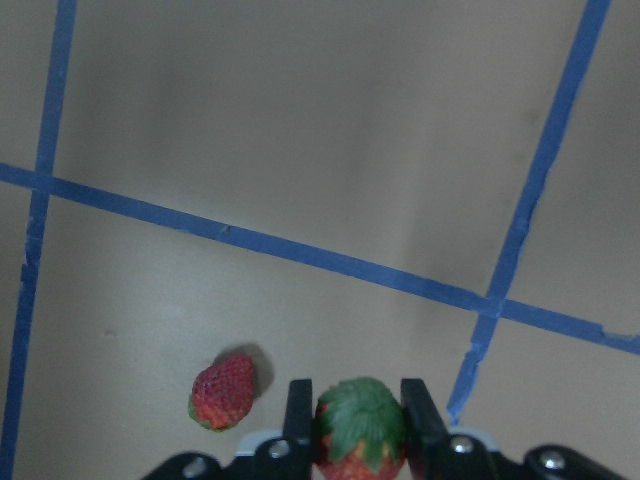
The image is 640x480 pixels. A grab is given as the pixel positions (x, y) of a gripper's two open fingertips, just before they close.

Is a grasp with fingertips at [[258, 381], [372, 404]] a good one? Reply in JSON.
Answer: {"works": false, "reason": "finger_hits_object"}

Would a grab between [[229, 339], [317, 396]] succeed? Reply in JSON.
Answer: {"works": false, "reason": "slips"}

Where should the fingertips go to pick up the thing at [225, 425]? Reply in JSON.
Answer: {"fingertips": [[184, 360], [271, 413]]}

